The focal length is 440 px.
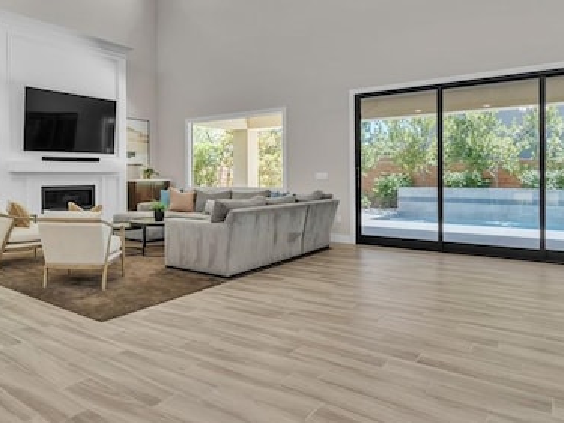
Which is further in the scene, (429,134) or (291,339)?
(429,134)

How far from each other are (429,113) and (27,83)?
6590 mm

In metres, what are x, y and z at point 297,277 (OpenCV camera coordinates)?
(0.13, 0.72, 5.05)

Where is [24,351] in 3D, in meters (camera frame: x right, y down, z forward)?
(-1.69, 0.92, 2.70)

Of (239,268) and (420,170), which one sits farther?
(420,170)

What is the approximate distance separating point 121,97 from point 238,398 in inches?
298

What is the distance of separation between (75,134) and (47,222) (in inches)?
167

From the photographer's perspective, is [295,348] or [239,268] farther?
[239,268]

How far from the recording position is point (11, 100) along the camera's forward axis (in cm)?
653

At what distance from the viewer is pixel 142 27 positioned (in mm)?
9358

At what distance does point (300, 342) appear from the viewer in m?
3.13

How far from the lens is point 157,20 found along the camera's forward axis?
9.68m

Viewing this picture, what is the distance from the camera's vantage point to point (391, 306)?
13.4ft

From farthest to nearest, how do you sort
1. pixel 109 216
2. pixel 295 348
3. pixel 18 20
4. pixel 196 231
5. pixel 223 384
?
pixel 109 216 > pixel 18 20 > pixel 196 231 > pixel 295 348 > pixel 223 384

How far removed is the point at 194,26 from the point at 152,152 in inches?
117

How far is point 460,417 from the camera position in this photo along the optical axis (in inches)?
91.4

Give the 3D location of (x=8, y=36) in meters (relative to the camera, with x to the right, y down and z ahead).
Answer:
(-4.51, -2.87, 6.37)

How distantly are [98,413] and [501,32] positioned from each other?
6.71 meters

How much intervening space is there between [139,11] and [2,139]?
461 centimetres

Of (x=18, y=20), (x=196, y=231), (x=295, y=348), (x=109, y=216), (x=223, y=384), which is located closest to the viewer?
(x=223, y=384)

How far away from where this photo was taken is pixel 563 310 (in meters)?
4.18

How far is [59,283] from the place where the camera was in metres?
4.28

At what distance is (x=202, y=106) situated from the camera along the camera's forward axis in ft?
29.7
